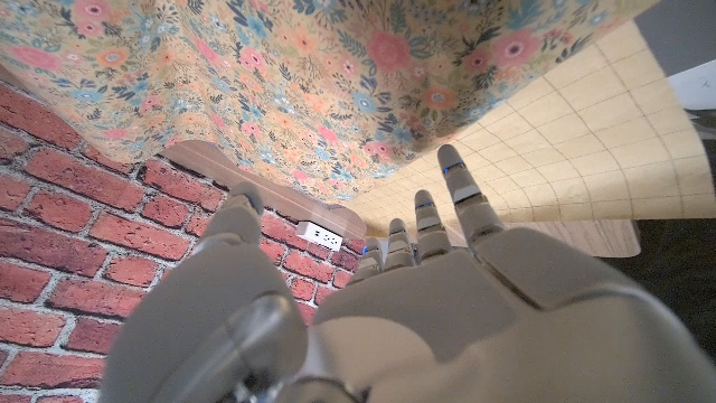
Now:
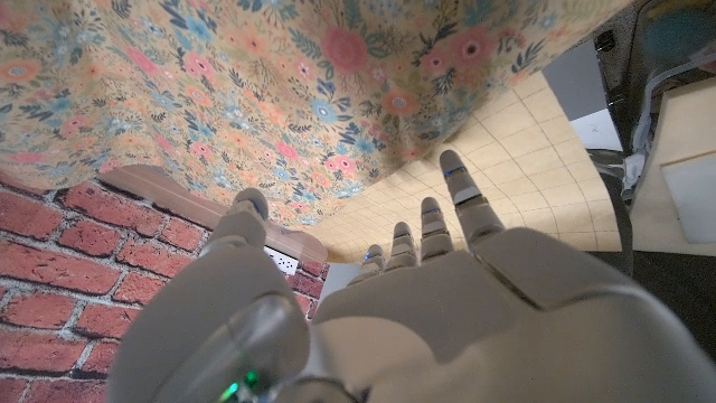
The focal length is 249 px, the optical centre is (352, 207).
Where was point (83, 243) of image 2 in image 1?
[160, 215]
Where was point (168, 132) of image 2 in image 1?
[223, 112]
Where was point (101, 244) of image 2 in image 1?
[173, 217]
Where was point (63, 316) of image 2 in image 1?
[149, 276]
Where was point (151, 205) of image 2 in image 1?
[212, 183]
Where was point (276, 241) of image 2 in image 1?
[322, 217]
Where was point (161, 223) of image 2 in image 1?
[221, 199]
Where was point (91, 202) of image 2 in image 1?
[164, 179]
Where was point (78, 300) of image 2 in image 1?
[159, 264]
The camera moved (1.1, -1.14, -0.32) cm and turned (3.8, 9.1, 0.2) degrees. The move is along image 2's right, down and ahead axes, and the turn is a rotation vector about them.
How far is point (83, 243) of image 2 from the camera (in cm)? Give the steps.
Same point in image 1: (160, 215)
Lens distortion: small
Corrected for the turn = (160, 215) rotated by (-3.8, -9.1, -0.2) degrees = (86, 235)
Shift in y = 235 − 243 = -8 px, too small to triangulate
Depth ≈ 52.6 cm
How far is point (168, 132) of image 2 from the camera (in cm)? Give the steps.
Same point in image 1: (223, 112)
Lens distortion: small, but non-square pixels can throw off triangulation
Depth ≈ 26.7 cm
